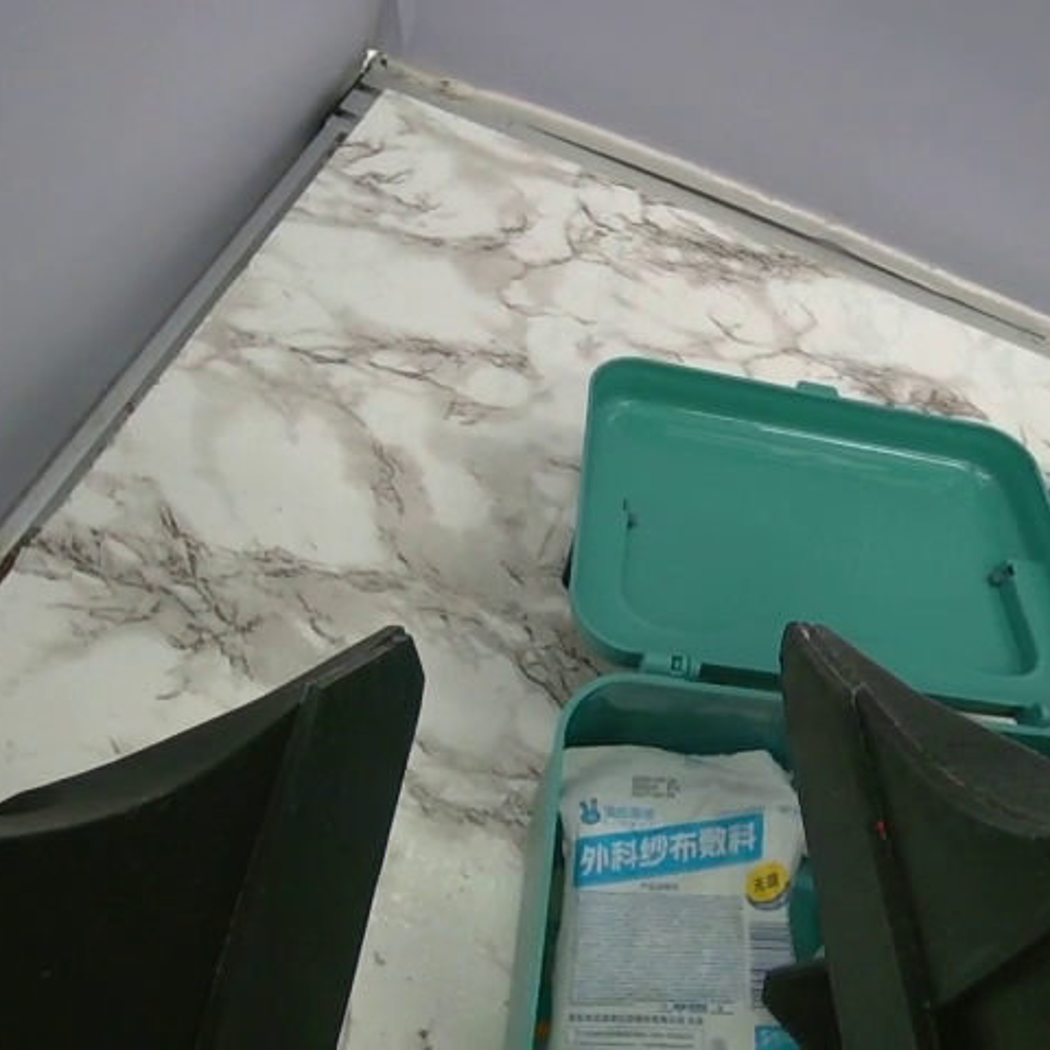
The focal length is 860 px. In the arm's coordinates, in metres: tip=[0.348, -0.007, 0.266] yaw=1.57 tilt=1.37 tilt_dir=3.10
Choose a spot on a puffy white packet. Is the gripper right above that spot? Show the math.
Puffy white packet: at (683, 843)
Spot straight below the gripper: (500, 850)
Gap right in the picture ≈ 0.061 m
Gap up in the picture ≈ -0.006 m
Picture right, in the arm's axes = (cos(yaw), sin(yaw)) = (cos(1.57), sin(1.57)) = (0.001, 1.000)
Picture up, in the arm's axes = (-sin(yaw), cos(yaw)) = (-1.000, 0.001)
Move = gap right × picture right + gap up × picture up = 0.061 × (0.001, 1.000) + (-0.006) × (-1.000, 0.001) = (0.006, 0.061) m
Goal = tip + move = (0.348, -0.007) + (0.006, 0.061) = (0.354, 0.054) m
Distance to move = √(0.006² + 0.061²) = 0.061 m
Lined up (within 0.02 m)? 0.061 ≥ 0.02, so no
